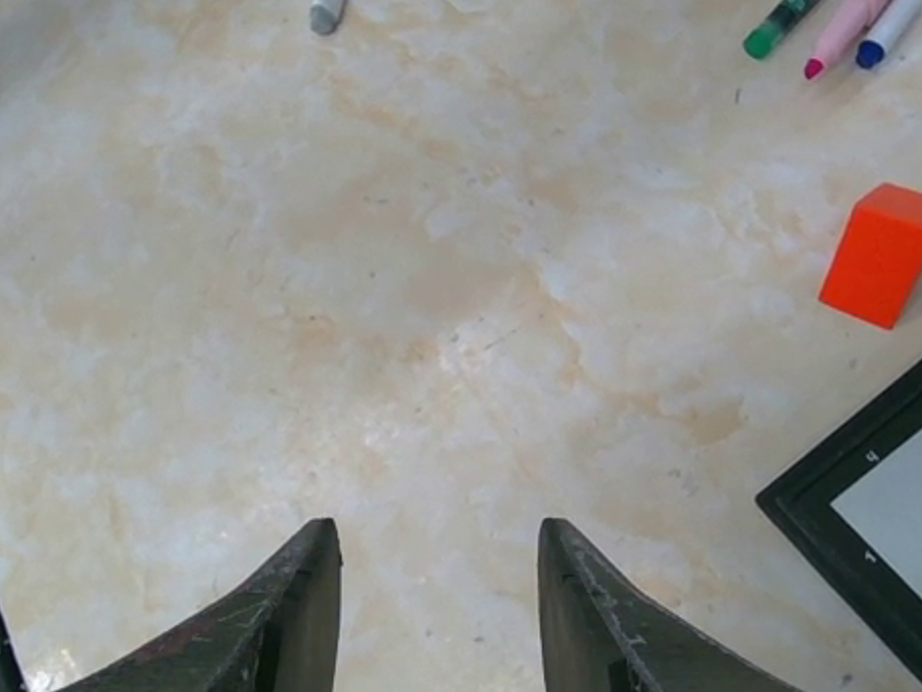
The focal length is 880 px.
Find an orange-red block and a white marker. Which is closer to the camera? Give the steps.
Orange-red block: at (900, 221), depth ≈ 26.5 cm
White marker: at (906, 5), depth ≈ 30.2 cm
Depths: 26.5 < 30.2
Closer: orange-red block
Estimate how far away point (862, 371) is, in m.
0.279
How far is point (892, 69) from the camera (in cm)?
30.6
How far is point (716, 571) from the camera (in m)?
0.276
